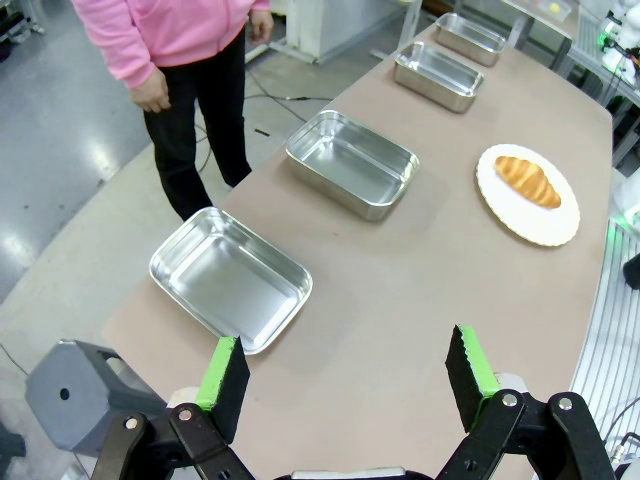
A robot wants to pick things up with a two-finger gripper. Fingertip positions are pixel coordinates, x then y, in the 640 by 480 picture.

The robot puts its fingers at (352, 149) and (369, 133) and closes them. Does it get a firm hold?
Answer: Yes

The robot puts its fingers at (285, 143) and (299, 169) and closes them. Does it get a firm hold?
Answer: No

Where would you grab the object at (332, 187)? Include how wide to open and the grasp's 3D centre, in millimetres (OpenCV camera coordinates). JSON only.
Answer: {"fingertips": [[383, 197], [404, 209]], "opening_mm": 36, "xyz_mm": [109, -61, 521]}

